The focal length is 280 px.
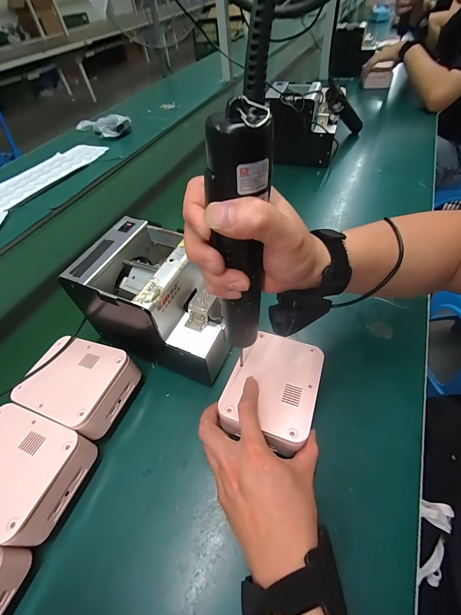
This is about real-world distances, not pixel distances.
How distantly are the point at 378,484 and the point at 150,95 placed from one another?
157.9 centimetres

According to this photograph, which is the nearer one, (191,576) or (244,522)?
(244,522)

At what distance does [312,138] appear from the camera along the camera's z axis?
67.1cm

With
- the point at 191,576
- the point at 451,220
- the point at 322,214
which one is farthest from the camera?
the point at 322,214

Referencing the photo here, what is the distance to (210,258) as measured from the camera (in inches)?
7.53

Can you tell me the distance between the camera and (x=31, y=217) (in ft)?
2.27

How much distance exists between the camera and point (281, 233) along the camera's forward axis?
0.17m

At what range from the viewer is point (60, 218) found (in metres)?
0.71

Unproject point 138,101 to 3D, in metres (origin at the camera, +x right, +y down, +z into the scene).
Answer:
(-0.388, -0.873, 1.176)

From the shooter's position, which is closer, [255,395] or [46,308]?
[255,395]

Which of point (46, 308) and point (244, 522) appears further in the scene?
point (46, 308)

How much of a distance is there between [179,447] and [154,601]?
130mm

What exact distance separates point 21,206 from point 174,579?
2.792 ft

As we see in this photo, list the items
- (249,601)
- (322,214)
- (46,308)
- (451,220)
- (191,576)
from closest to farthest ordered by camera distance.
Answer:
(249,601)
(191,576)
(451,220)
(46,308)
(322,214)

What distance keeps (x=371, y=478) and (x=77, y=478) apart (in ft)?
1.06

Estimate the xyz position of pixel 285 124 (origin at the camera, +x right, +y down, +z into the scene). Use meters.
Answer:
(0.128, -0.430, 0.651)

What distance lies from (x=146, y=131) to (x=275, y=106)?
620 millimetres

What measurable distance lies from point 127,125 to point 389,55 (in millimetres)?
945

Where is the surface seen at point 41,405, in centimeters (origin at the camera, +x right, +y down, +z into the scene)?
(-21.7, 11.2, 31.8)

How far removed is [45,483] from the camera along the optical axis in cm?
26.3

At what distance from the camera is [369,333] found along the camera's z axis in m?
0.42

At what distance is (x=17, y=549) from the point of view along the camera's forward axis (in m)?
0.25

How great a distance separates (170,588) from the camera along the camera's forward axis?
0.26m
